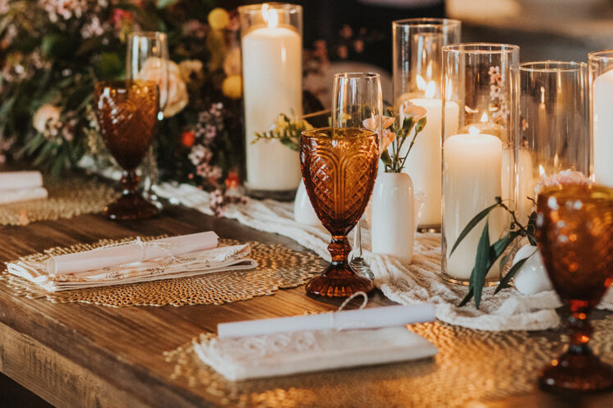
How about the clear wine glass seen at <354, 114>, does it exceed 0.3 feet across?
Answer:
No
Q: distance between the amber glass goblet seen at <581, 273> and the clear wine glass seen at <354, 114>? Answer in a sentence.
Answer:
I get 1.2 feet.
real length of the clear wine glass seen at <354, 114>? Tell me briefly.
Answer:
Approximately 0.7 feet.
